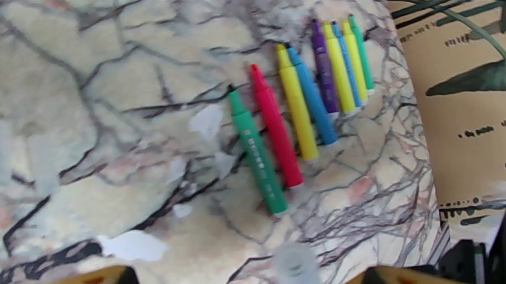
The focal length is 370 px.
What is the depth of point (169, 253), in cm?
23.7
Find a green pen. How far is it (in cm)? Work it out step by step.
Location: (265, 177)
Endpoints: (228, 87), (280, 213)
Apparent size = √((280 − 228)² + (213 − 87)²) = 136 px
True size ≈ 11.7 cm
Distance from the camera = focal length × true size ÷ apparent size = 370 × 11.7 ÷ 136 = 31.8 cm
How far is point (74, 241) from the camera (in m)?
0.192
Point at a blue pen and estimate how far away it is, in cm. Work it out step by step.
Location: (311, 95)
Endpoints: (292, 48), (331, 143)
Apparent size = √((331 − 292)² + (143 − 48)²) = 103 px
True size ≈ 11.0 cm
Distance from the camera = focal length × true size ÷ apparent size = 370 × 11.0 ÷ 103 = 39.5 cm
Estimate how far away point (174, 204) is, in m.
0.251
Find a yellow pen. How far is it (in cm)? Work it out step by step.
Location: (287, 72)
Endpoints: (280, 44), (312, 158)
Apparent size = √((312 − 280)² + (158 − 44)²) = 118 px
True size ≈ 11.9 cm
Distance from the camera = focal length × true size ÷ apparent size = 370 × 11.9 ÷ 118 = 37.3 cm
